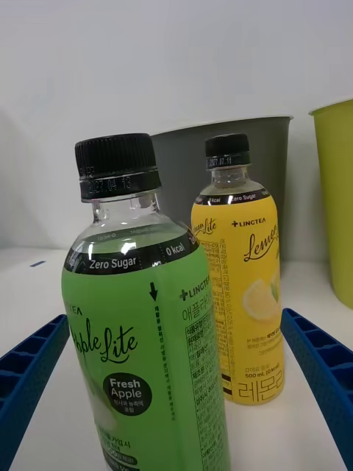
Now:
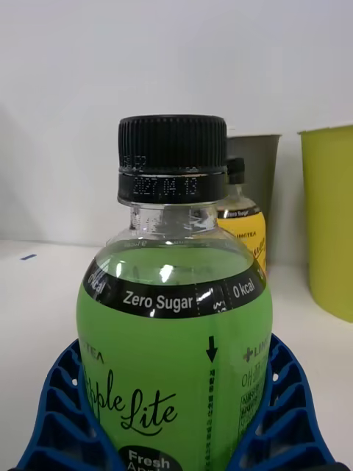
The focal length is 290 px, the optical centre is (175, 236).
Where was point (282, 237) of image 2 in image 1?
[299, 231]
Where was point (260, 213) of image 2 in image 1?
[270, 196]
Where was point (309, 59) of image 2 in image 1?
[319, 35]
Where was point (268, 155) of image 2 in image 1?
[278, 140]
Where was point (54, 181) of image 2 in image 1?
[61, 186]
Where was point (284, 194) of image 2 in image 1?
[299, 184]
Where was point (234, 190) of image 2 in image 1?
[238, 172]
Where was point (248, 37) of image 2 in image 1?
[251, 17]
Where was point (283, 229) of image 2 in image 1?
[299, 223]
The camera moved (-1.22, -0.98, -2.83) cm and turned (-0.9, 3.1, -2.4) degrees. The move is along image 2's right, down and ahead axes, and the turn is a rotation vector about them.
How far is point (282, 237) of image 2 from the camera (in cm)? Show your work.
In image 1: (299, 231)
Lens distortion: small
With the camera's turn undone = (299, 231) rotated by (0.9, -3.1, 2.4) degrees = (281, 231)
Disparity in y = 231 - 237 = -6 px, too small to triangulate
Estimated depth ≈ 51.7 cm
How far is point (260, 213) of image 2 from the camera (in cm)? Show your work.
In image 1: (270, 196)
Lens distortion: small
With the camera's turn undone = (270, 196) rotated by (0.9, -3.1, 2.4) degrees = (255, 196)
Disparity in y = 196 - 213 = -17 px
Pixels from centre = 196 - 236 = -40 px
Depth = (focal length * move down - pixels from centre * move ahead) / disparity = (290 * (-0.98) - (-40) * (-2.83)) / (-17) = (-284.2 - 113.2) / (-17) = -397.4 / (-17) = 23.4 cm
